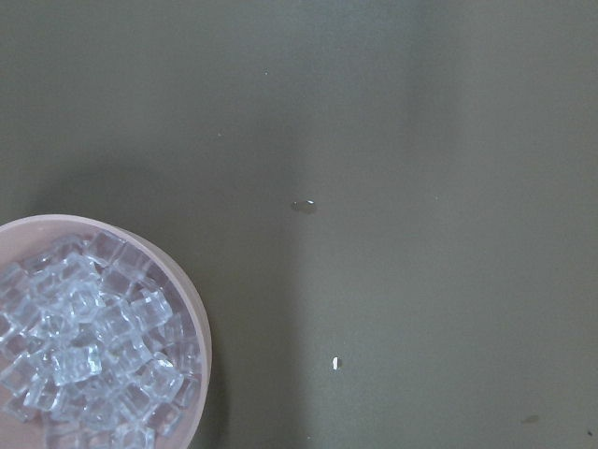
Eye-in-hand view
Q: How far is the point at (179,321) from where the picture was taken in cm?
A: 32.8
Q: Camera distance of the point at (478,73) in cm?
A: 35.5
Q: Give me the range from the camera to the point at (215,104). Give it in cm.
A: 37.2
